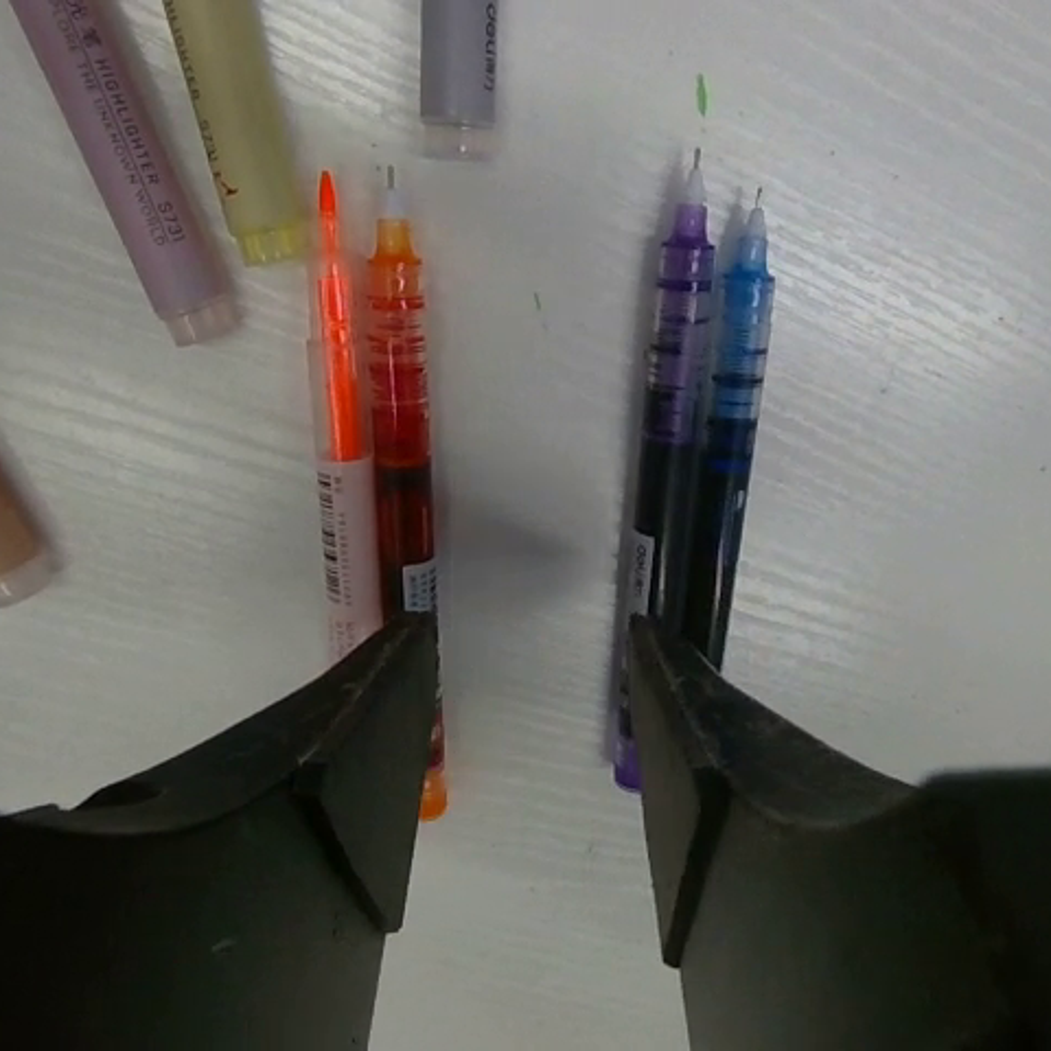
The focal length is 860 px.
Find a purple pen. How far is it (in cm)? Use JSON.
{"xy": [68, 33], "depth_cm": 11.6}
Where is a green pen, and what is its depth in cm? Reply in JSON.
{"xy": [220, 42], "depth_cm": 12.0}
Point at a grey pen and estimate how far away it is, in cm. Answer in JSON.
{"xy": [474, 55], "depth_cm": 12.3}
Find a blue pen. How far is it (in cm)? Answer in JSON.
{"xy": [741, 360], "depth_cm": 14.8}
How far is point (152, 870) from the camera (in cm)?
5.0
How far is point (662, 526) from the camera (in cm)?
15.7
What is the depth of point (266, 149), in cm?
12.5
